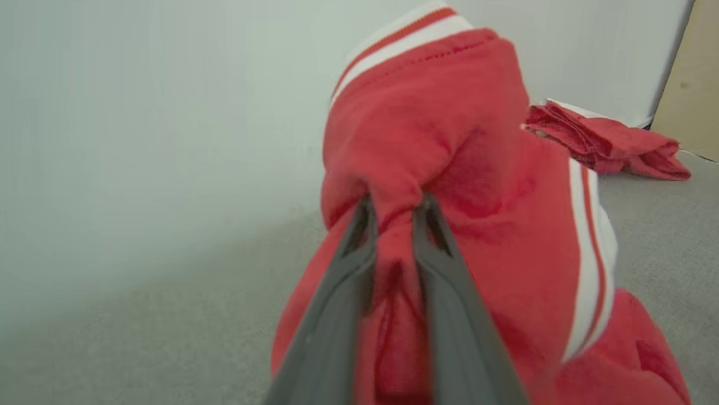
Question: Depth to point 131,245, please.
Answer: 45 centimetres

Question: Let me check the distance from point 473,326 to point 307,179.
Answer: 48 centimetres

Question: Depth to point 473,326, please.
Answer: 6 centimetres

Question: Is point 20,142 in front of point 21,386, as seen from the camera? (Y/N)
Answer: N

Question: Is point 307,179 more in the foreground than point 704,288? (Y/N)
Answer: N

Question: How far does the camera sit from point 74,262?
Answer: 42 centimetres

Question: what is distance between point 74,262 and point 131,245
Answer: 6 centimetres

